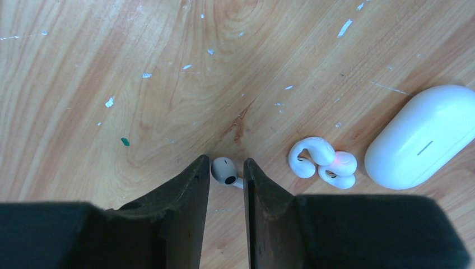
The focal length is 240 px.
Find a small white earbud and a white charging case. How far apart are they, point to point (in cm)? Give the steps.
Small white earbud: pixel (223, 167), depth ≈ 14.5 cm
White charging case: pixel (429, 131), depth ≈ 12.3 cm
Gap across the image ≈ 11.0 cm
Depth gap = 14.5 − 12.3 = 2.2 cm
Straight-line distance = √(gap across the image² + depth gap²) = √(11.0² + 2.2²) = 11.2 cm
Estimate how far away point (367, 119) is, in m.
0.142
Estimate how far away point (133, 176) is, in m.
0.155
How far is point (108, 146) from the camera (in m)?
0.142
